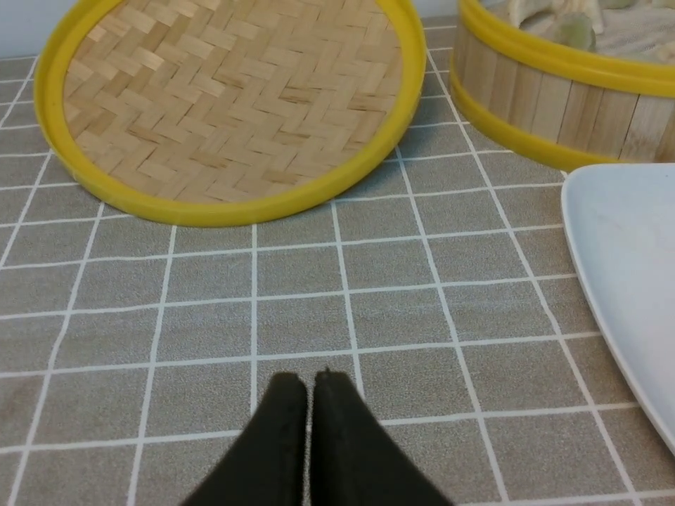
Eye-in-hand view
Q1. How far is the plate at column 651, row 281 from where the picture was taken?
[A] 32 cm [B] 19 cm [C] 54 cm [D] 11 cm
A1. A

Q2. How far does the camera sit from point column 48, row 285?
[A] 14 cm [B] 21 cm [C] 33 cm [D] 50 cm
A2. C

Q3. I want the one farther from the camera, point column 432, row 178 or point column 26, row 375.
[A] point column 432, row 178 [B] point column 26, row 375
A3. A

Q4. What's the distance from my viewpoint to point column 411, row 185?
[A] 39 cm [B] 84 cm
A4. A

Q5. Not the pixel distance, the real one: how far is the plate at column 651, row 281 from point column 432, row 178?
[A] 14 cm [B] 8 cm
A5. A

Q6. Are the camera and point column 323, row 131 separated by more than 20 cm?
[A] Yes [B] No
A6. A

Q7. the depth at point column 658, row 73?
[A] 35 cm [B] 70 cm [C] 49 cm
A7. A

